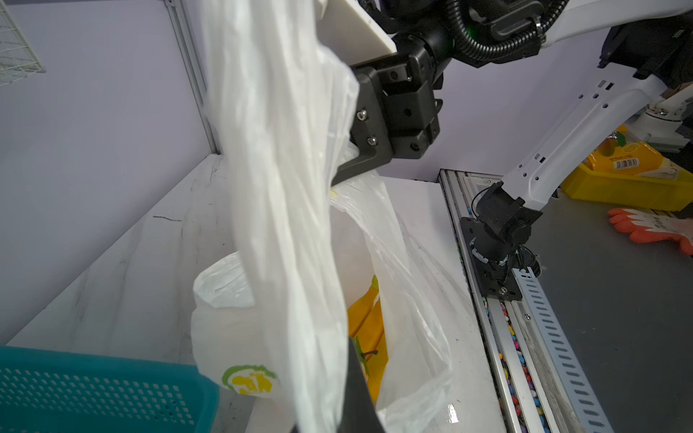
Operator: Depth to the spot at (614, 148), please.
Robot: Depth: 63.3 centimeters.
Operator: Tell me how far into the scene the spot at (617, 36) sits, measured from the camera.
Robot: 30.1 centimeters or so.
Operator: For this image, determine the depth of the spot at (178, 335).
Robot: That's 37.6 centimeters.
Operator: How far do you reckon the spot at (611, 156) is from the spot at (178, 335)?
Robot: About 102.7 centimeters apart.
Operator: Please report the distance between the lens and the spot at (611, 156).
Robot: Depth: 62.3 centimeters.
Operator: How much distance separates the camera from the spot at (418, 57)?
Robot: The camera is 15.6 centimeters from the spot at (418, 57).
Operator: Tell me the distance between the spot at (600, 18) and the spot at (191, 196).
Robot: My estimate is 74.0 centimeters.
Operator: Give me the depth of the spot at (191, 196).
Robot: The spot at (191, 196) sits about 61.2 centimeters away.
